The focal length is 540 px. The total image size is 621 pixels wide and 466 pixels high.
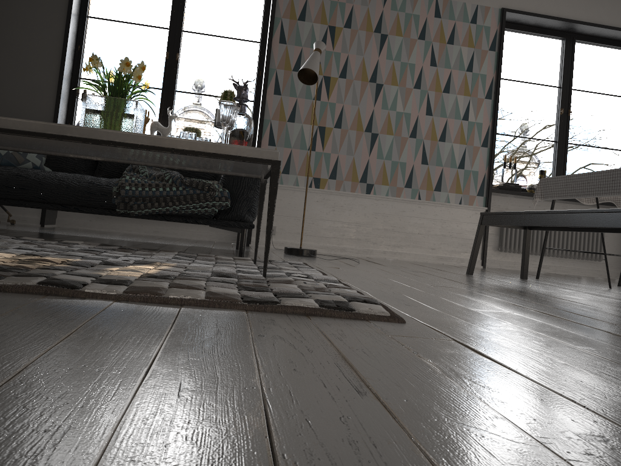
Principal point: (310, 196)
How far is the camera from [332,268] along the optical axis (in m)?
3.15

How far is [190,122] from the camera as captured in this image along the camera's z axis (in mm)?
35356

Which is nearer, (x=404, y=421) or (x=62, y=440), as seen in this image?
(x=62, y=440)

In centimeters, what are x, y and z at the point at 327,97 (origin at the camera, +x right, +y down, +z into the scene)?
(17, -95, 513)

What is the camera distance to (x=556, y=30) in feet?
18.9

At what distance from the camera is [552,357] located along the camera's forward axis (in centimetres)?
115

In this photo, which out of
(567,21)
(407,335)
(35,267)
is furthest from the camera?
(567,21)

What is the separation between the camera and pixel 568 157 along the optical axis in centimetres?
3946

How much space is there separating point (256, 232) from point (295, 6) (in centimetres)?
312

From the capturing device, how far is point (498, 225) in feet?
11.9

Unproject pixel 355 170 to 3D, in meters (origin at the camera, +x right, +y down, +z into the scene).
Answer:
(0.43, -0.25, 5.14)

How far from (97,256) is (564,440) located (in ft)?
6.27

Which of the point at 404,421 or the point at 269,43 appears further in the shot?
the point at 269,43

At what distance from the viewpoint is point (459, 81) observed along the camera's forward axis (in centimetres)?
534

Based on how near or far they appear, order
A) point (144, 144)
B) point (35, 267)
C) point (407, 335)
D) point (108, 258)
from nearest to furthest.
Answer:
point (407, 335) < point (35, 267) < point (144, 144) < point (108, 258)

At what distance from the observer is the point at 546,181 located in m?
4.10

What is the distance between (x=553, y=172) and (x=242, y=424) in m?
5.78

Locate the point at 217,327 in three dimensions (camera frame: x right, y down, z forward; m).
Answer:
(-0.19, 0.27, 1.10)

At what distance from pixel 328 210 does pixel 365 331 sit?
12.6 feet

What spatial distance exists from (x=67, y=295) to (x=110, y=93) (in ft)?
4.11

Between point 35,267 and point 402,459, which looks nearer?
point 402,459

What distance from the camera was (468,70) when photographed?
17.6ft

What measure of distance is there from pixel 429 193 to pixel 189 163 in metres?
3.30
